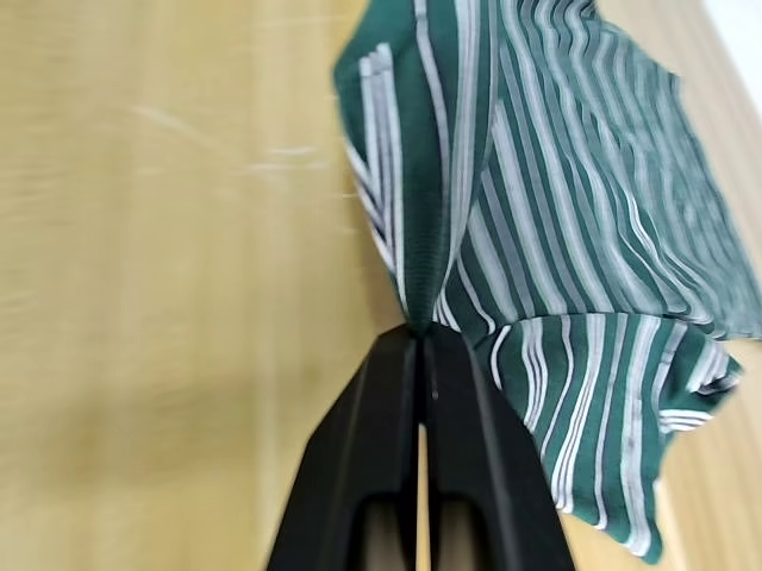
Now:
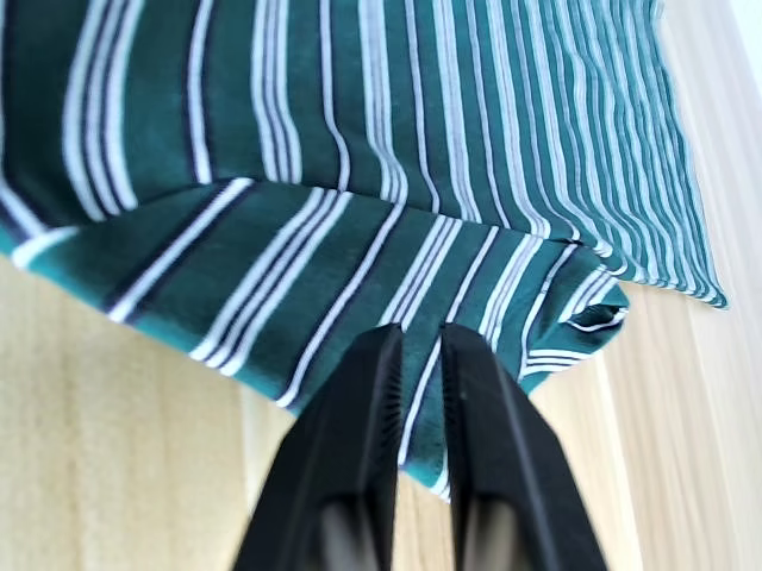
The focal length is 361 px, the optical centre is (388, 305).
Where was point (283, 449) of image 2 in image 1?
on the gripper
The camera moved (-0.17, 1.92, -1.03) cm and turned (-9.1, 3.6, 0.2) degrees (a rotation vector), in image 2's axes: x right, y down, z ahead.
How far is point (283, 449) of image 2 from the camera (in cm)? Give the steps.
Same point in image 1: it moves with the camera, so can't triangulate
Estimated depth ≈ 6.2 cm
